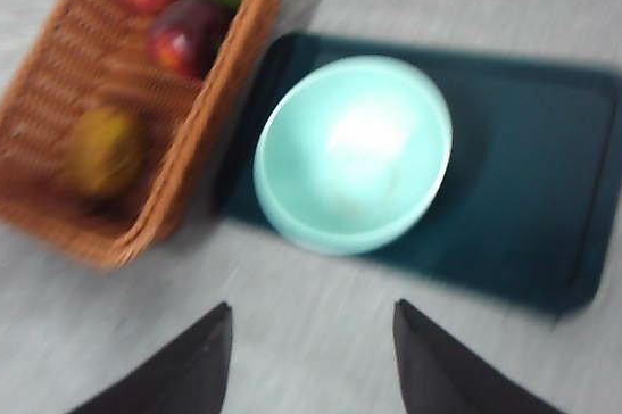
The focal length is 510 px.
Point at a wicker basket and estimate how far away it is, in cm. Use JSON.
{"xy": [206, 106], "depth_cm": 35.9}
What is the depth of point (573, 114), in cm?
33.1
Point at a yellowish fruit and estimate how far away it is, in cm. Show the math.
Position in the image: (106, 151)
Opposite edges: (92, 198), (119, 107)
Size in the image = sqrt((119 - 92)**2 + (198 - 107)**2) = 95 px
True size ~ 7.3 cm
Distance from the camera = focal length * true size / size in the image = 510 * 7.3 / 95 = 39.2 cm
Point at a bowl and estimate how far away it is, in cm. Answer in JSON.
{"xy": [353, 151], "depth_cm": 36.4}
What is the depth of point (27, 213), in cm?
37.2
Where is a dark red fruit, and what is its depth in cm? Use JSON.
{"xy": [190, 38], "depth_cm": 37.9}
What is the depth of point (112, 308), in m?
0.395
